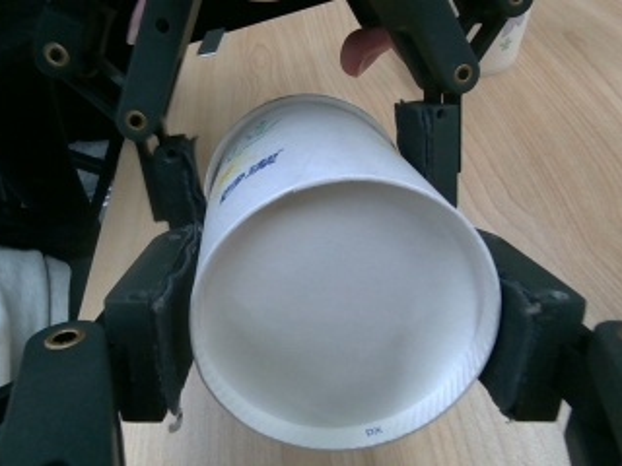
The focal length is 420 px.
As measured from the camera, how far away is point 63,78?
0.326 ft

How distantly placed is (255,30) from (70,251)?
0.899ft

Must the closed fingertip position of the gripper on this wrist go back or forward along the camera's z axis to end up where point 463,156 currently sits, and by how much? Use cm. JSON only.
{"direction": "forward", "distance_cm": 14.4}

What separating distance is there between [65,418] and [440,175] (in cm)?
10.4

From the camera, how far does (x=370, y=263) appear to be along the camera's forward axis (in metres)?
0.071

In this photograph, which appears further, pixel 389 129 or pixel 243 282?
pixel 389 129

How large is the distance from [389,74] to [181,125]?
16.9 cm

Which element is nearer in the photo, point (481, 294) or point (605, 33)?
point (481, 294)

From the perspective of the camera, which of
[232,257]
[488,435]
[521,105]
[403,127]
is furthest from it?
[521,105]

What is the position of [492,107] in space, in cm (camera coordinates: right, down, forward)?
(11.7, -8.1, 27.7)

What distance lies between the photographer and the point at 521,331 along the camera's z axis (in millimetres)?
72

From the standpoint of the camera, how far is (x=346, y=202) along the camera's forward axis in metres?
0.067

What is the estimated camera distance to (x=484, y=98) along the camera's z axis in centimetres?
28.5

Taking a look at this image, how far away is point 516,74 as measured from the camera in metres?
0.293

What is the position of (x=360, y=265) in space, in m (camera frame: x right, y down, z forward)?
(0.008, 0.005, 0.071)

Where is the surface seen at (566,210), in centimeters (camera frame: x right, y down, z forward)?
(12.8, -1.1, 21.9)

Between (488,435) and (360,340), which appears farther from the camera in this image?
(488,435)

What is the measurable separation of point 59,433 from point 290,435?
40mm

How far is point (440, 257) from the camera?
7.1 centimetres

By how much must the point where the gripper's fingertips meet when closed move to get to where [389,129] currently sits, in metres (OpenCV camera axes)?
(0.049, -0.076, 0.173)

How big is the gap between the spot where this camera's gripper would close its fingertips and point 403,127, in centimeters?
4.4

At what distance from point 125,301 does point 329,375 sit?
0.122 ft

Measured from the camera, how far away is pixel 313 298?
0.072 metres

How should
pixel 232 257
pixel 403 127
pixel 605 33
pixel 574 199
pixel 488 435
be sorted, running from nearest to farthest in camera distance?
pixel 232 257
pixel 403 127
pixel 488 435
pixel 574 199
pixel 605 33

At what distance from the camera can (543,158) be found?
24.3cm

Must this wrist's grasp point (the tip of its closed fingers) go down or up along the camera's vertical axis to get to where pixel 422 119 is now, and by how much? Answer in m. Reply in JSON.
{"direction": "up", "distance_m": 0.037}

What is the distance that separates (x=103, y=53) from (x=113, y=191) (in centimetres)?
22.8
